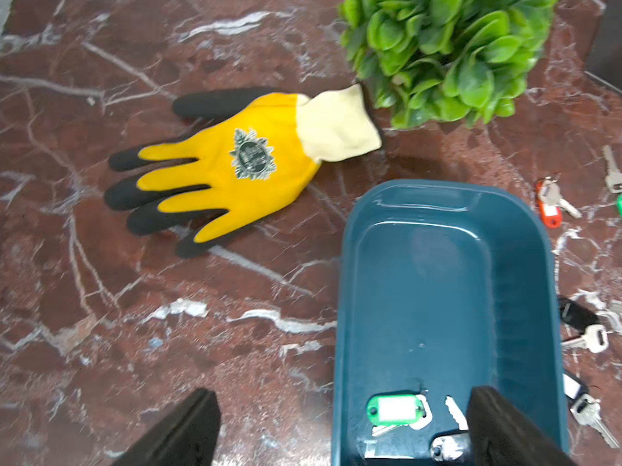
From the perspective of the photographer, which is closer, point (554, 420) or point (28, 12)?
point (554, 420)

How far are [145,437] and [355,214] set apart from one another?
172mm

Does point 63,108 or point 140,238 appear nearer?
point 140,238

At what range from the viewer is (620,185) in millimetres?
289

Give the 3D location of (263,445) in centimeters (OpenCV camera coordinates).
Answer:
(-3.8, 16.6, 25.1)

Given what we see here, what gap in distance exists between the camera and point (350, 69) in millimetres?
320

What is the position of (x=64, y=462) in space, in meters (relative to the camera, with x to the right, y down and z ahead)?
(-0.192, 0.169, 0.254)

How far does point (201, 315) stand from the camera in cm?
27.3

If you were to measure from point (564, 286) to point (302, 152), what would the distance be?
0.289 metres

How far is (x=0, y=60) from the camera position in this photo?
32.5 cm

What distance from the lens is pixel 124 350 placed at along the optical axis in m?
0.269

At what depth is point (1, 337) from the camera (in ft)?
0.896

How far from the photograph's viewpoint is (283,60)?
0.323 m

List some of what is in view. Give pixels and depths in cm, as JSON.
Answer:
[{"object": "storage box", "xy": [424, 293], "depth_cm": 26.9}, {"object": "glove", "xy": [218, 178], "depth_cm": 27.1}]

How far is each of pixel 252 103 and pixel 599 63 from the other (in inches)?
15.89

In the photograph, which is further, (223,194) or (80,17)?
(80,17)

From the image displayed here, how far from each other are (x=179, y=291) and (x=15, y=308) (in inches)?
5.21

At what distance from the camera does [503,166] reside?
297 millimetres
